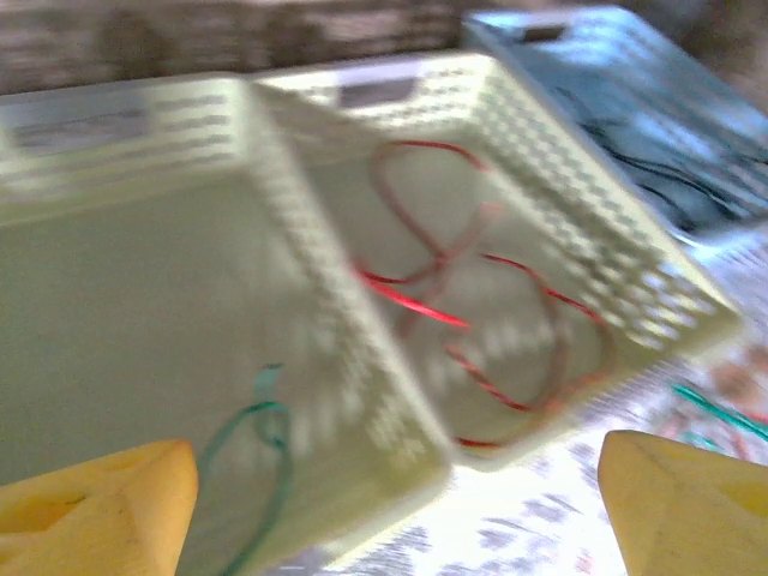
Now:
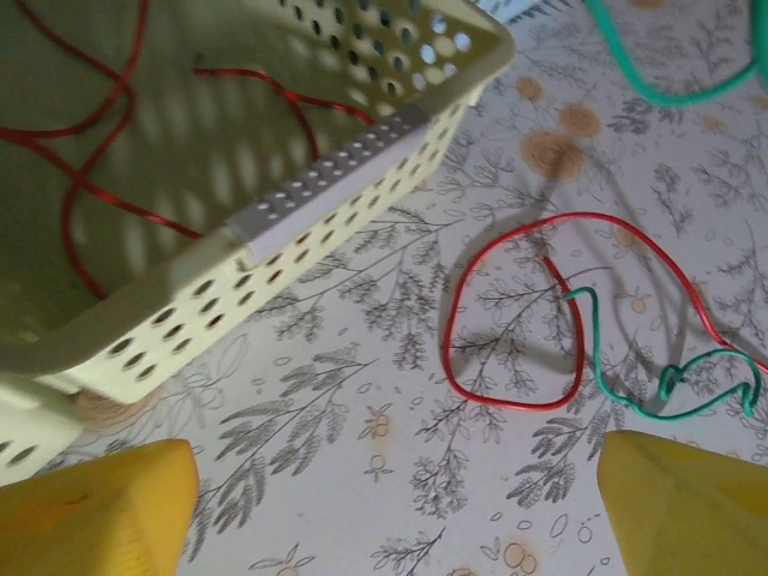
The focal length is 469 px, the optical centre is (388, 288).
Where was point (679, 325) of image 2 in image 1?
out of view
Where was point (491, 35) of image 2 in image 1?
[732, 312]
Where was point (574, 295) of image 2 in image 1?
hidden
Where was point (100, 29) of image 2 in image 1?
[426, 208]
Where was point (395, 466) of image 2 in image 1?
out of view
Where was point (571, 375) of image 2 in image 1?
out of view
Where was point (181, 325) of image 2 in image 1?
hidden
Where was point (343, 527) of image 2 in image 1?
out of view
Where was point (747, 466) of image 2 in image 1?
on the gripper
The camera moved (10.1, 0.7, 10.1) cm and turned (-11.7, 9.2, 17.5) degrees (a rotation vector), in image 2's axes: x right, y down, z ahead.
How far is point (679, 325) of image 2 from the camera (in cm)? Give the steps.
Same point in image 1: out of view, so can't triangulate
Depth by eye ≈ 24.2 cm
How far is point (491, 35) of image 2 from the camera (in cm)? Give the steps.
Same point in image 1: (732, 312)
Lens distortion: small
Without the rotation = (732, 312) rotated by (11.7, -9.2, -17.5) degrees = (615, 132)
Parallax in x = 615 - 491 = 124 px
Pixels from centre = 615 - 388 = 227 px
Depth = (focal length · move right - pixels from centre · move ahead) / parallax = (469 · 10.1 - 227 · 10.1) / 124 = (4736.9 - 2292.7) / 124 = 2444.2 / 124 = 19.7 cm
